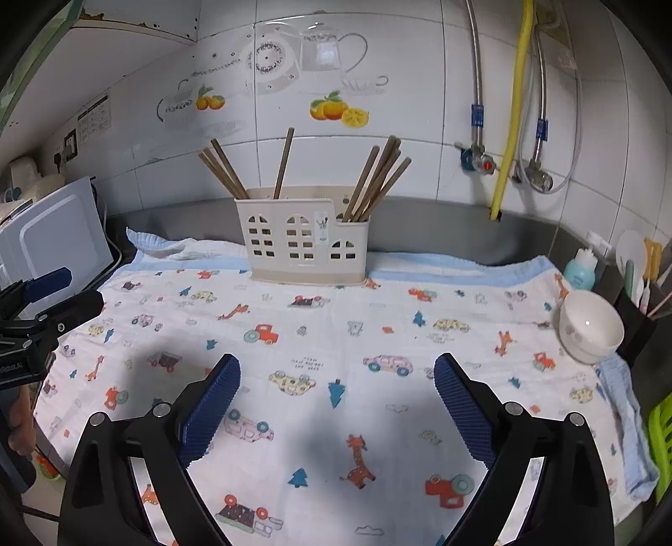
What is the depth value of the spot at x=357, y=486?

The depth is 0.167m.

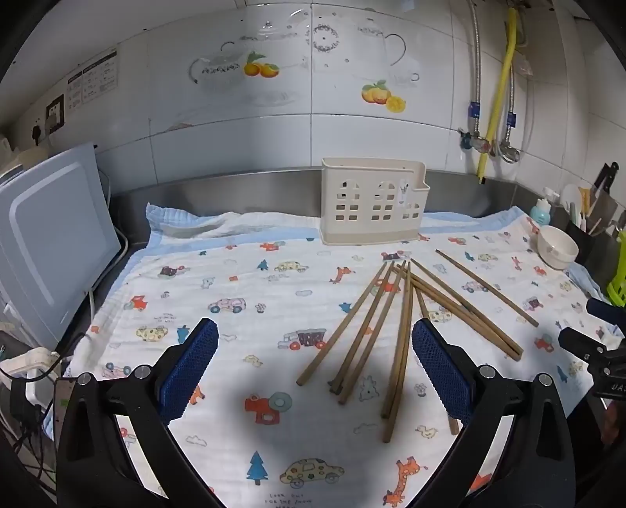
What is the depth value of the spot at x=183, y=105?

The depth is 0.344m.

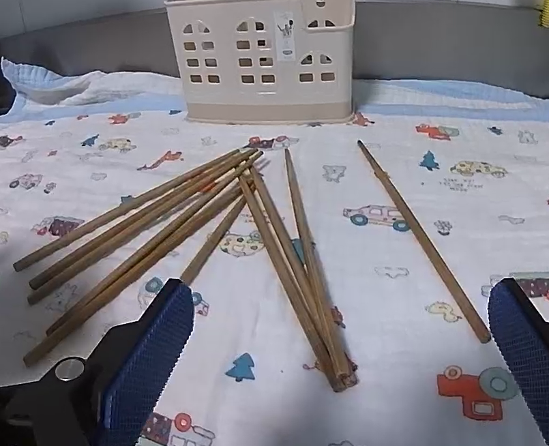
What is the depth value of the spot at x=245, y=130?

The depth is 0.439m.

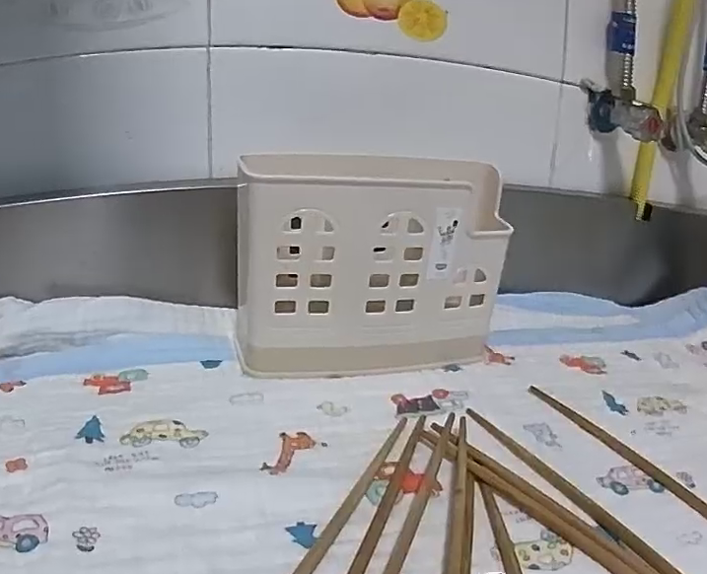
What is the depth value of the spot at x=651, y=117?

The depth is 0.507m.

